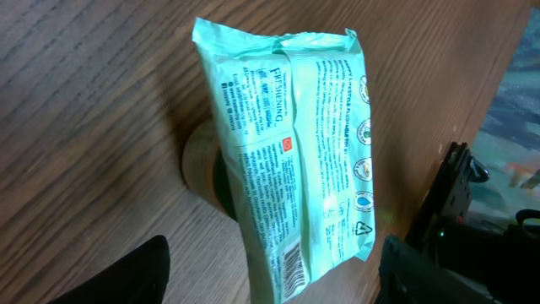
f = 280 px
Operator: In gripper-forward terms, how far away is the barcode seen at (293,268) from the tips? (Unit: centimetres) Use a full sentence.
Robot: Only counting the approach direction, the barcode seen at (293,268) is forward of the fingertip plane by 1.6 centimeters.
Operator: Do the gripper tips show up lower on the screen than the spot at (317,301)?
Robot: No.
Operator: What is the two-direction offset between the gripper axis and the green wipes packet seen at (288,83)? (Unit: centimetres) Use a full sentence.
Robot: Aligning the claw with the green wipes packet seen at (288,83) in the end effector's frame takes 0.7 centimeters right and 5.0 centimeters up.
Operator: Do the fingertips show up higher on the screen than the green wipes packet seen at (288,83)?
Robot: No.
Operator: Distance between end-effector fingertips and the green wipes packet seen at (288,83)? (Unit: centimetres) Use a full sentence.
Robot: The green wipes packet seen at (288,83) sits 6.1 centimeters from the gripper's fingertips.
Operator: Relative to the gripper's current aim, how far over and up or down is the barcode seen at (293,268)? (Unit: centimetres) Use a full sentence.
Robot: Centering the claw on the barcode seen at (293,268) means moving it 1.1 centimeters right and 2.8 centimeters down.
